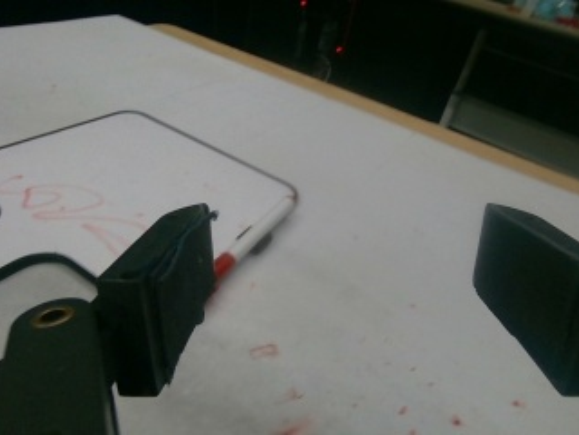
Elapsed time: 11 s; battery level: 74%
Input: How far does the spot at pixel column 29, row 200 lie from the point of view of this shot, in inches? Reply in plain English.
Output: The spot at pixel column 29, row 200 appears at a camera distance of 10.6 in.
Input: Let me know the depth of the spot at pixel column 449, row 280. In inches, please. Reply in plain English.
Output: The spot at pixel column 449, row 280 has a depth from the camera of 10.6 in.
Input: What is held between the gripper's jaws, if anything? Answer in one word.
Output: Nothing
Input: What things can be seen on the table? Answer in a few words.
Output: A whiteboard and a marker
Input: Let me check the distance from the spot at pixel column 449, row 280 to the red-capped marker at column 243, row 240. In inches, please. Reply in plain English.
Output: The spot at pixel column 449, row 280 and the red-capped marker at column 243, row 240 sit about 5.8 in from each other.
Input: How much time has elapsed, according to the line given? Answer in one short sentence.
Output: The elapsed time is 11 seconds.
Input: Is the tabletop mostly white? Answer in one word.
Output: Yes
Input: Quick one: depth of the red-capped marker at column 243, row 240, in inches? Reply in plain English.
Output: The depth of the red-capped marker at column 243, row 240 is 10.4 in.
